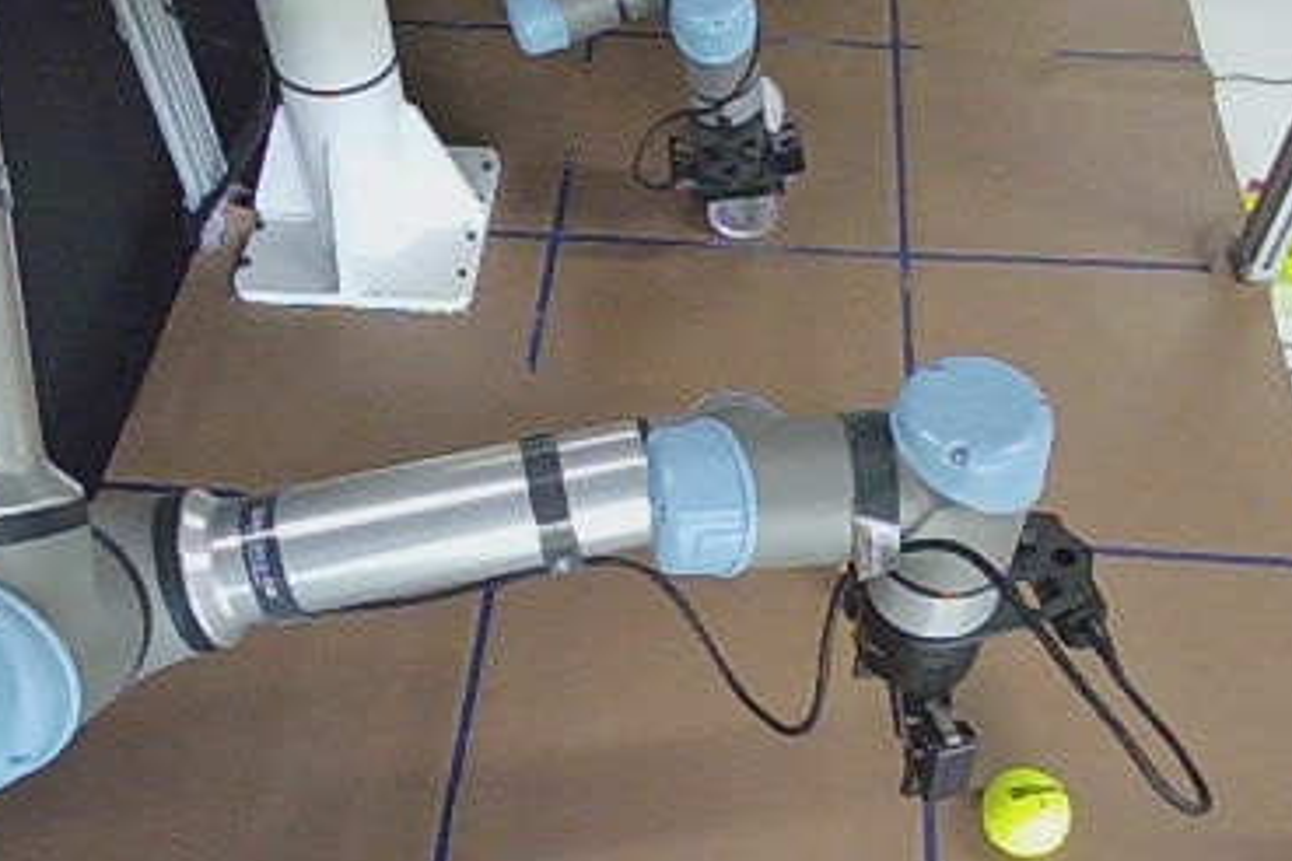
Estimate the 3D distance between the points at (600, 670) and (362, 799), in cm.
23.1
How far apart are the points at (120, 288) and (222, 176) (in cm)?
19.2
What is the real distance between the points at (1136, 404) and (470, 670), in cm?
73.3
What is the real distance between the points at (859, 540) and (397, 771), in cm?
60.1
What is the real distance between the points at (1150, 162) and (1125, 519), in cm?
55.4
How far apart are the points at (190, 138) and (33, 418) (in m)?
0.885
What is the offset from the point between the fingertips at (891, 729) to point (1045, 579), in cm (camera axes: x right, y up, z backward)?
6.7, 10.3, 12.8
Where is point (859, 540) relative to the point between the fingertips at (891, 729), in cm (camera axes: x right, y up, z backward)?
-5.6, 12.3, 24.5
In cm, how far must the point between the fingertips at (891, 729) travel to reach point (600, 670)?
35.2
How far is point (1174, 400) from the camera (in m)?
1.340
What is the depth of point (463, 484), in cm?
73.1
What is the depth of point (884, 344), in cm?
138.4
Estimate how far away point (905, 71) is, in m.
1.662
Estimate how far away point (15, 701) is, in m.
0.572
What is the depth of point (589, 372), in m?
1.358
